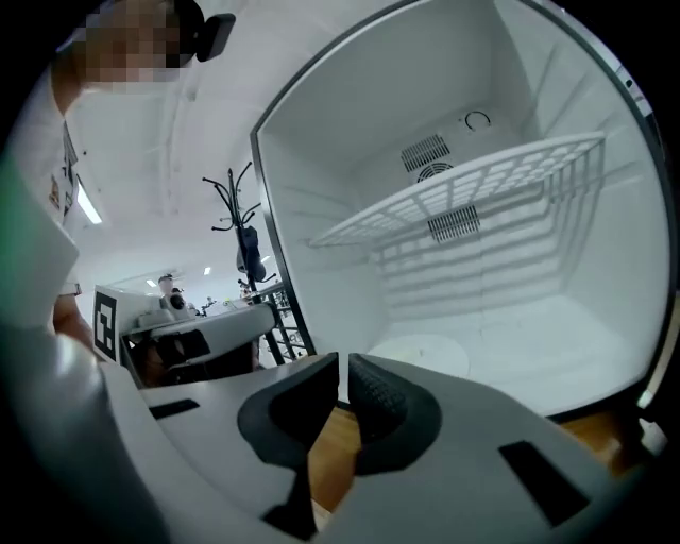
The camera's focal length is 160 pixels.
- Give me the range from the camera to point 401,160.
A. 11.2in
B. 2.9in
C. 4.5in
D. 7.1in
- A.
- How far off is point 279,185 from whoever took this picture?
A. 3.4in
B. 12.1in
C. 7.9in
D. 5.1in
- C.
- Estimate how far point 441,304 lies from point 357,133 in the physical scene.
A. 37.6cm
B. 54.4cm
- A.
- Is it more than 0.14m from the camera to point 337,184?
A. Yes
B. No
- A.
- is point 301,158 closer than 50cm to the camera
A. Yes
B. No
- A.
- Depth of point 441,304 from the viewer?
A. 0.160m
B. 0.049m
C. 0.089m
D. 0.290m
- D.
